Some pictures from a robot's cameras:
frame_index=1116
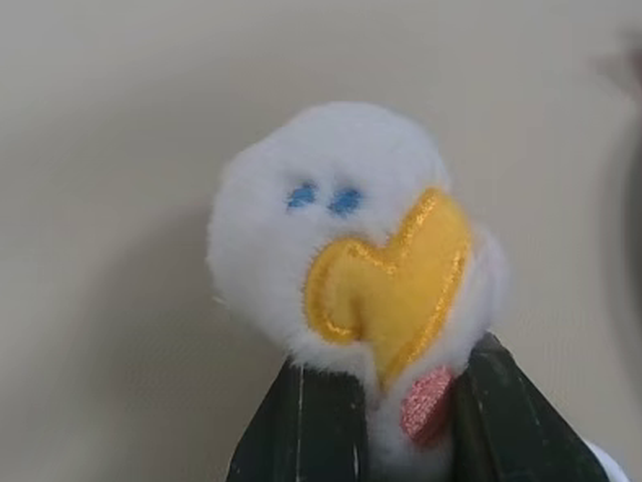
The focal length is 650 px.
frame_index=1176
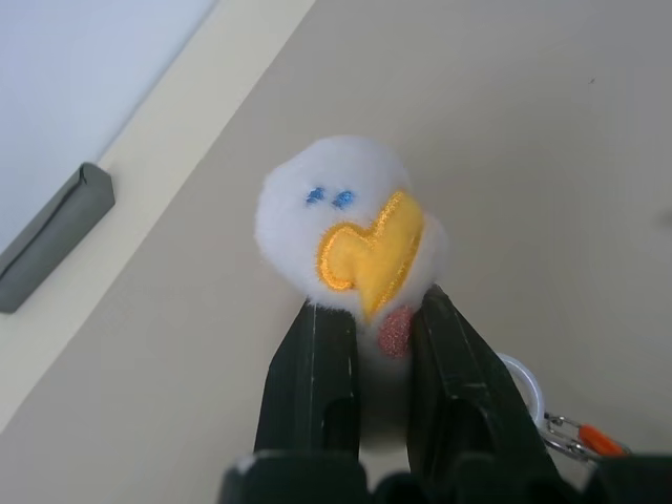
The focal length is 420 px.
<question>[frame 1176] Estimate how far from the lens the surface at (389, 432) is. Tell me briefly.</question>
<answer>I'd estimate 7.5 cm.</answer>
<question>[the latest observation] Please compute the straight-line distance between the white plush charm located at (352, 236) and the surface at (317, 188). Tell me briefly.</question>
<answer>Around 1.3 cm.</answer>
